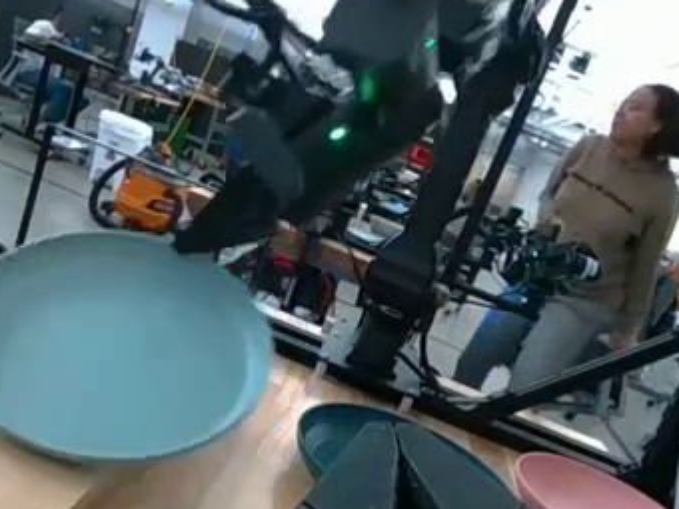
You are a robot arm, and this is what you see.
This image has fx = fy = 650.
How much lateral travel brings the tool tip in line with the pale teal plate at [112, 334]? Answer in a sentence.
Relative to the jaws, the side-to-side position of the pale teal plate at [112, 334] is 7 in to the left.

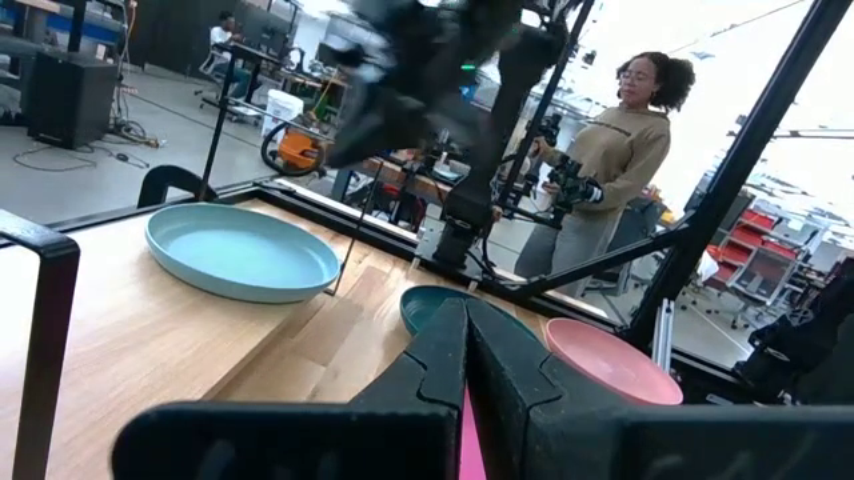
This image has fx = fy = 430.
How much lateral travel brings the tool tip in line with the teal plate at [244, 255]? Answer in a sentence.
Relative to the jaws, the side-to-side position of the teal plate at [244, 255] is 8 in to the left.

